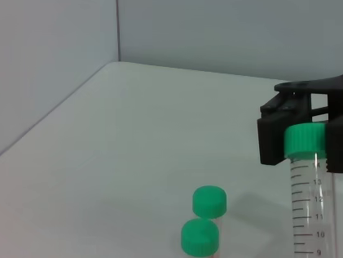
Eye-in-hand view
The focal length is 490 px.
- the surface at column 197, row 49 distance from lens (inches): 32
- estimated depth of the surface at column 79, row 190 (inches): 20
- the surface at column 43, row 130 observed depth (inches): 24
